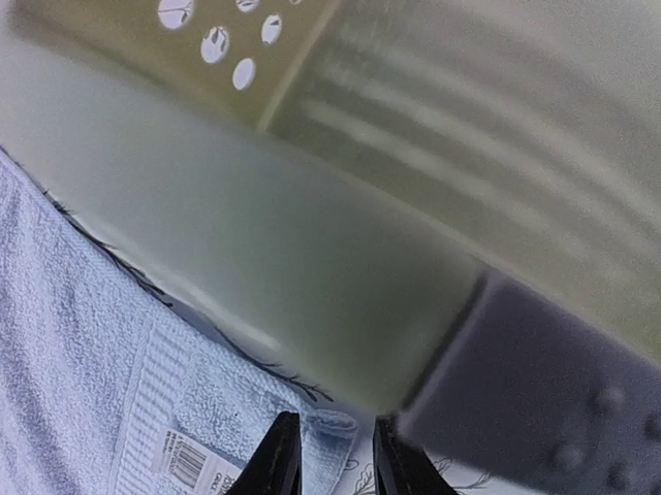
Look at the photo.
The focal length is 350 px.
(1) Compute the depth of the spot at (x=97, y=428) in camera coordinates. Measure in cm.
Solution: 12 cm.
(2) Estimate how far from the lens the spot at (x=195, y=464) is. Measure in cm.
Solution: 11 cm.
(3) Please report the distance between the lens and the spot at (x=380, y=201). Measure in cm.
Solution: 10 cm.
